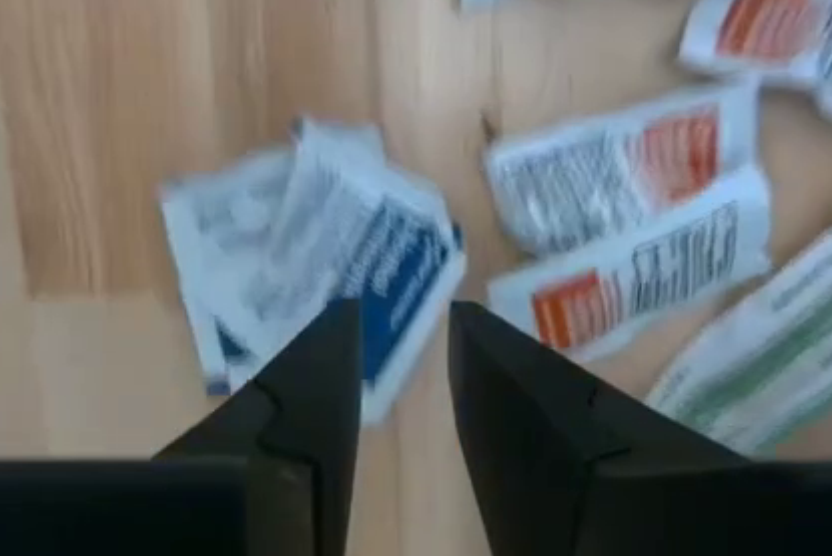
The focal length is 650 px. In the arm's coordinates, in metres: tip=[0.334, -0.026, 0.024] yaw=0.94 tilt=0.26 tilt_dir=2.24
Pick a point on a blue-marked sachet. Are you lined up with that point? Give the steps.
Blue-marked sachet: pixel (341, 267)
Spot straight below the gripper: (384, 284)
Error right in the image ~ -0.010 m
Error up in the image ~ 0.004 m
Image right, in the arm's axes = (cos(yaw), sin(yaw)) = (cos(0.94), sin(0.94)) = (0.590, 0.808)
Image up, in the arm's axes = (-sin(yaw), cos(yaw)) = (-0.808, 0.590)
Move = error right * image right + error up * image up = -0.010 * (0.590, 0.808) + 0.004 * (-0.808, 0.590) = (-0.009, -0.006) m
Target = tip + move = (0.334, -0.026) + (-0.009, -0.006) = (0.325, -0.032) m
Length of the move = sqrt((-0.009)**2 + (-0.006)**2) = 0.011 m
Lined up (within 0.02 m)? 0.011 < 0.02, so yes
